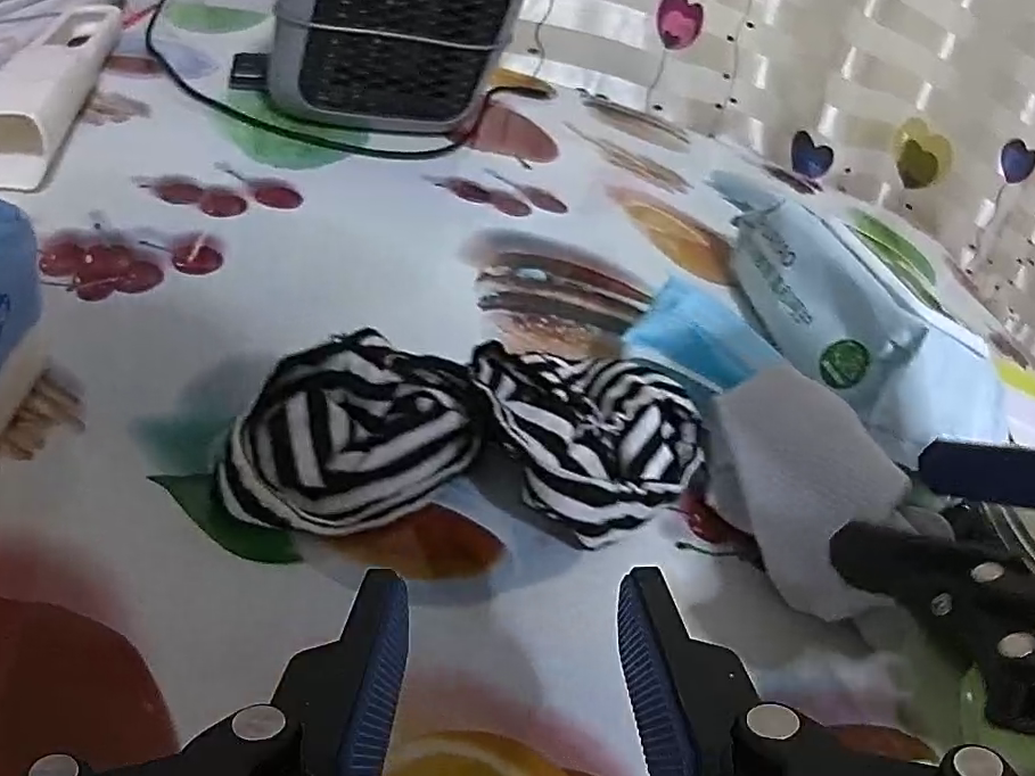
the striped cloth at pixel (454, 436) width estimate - 5 centimetres.
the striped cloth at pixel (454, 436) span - 7 centimetres.
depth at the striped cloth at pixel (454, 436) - 19 centimetres.
